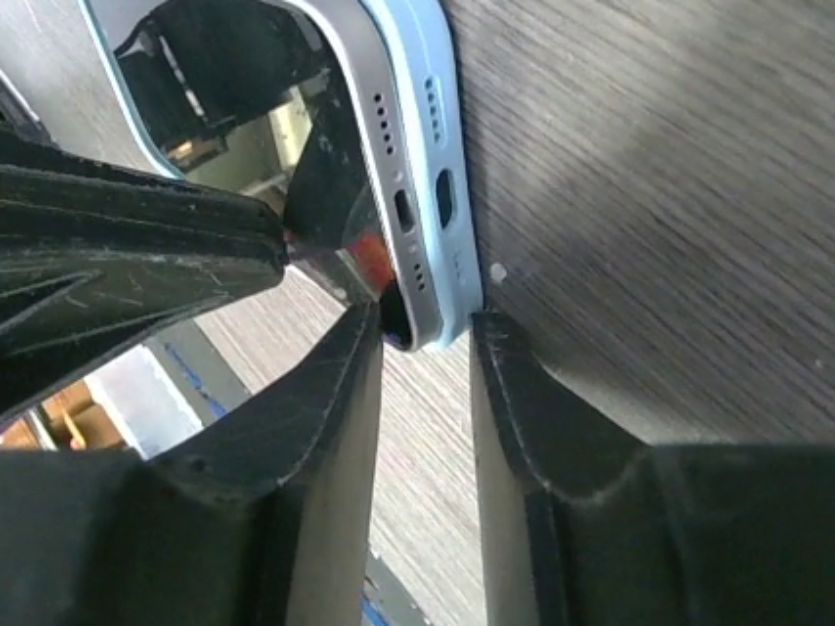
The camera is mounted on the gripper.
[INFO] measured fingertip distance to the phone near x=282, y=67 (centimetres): 6
